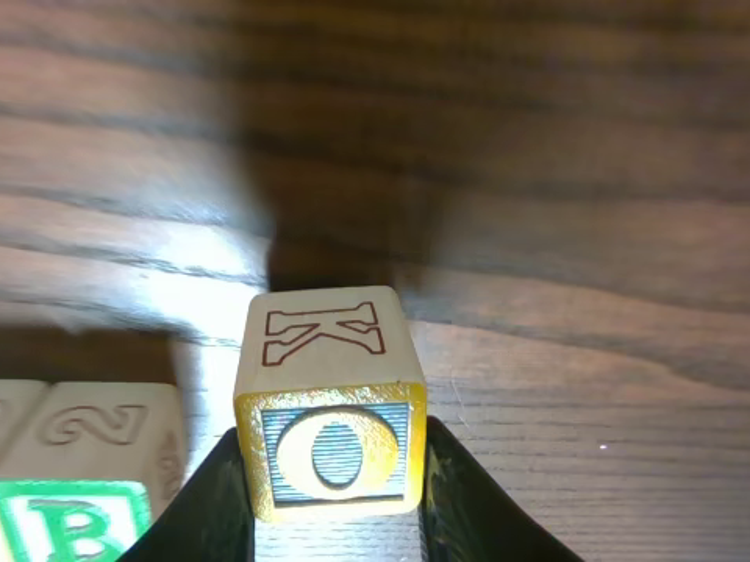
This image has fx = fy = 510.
<question>Suppose the green cube at [71, 520] gets flicked horizontally so it crosses the whole picture before leaving. Does it go left or right?</question>
<answer>Right</answer>
<question>If the picture were mirrored top-to-bottom, would the green cube at [71, 520] then sit nearer the top edge than the yellow cube at [332, 391]?</question>
<answer>Yes</answer>
<question>If someone pokes the left side of the green cube at [71, 520] from the camera's perspective, does it slide farther or closer with respect to the yellow cube at [332, 391]?</question>
<answer>Closer</answer>
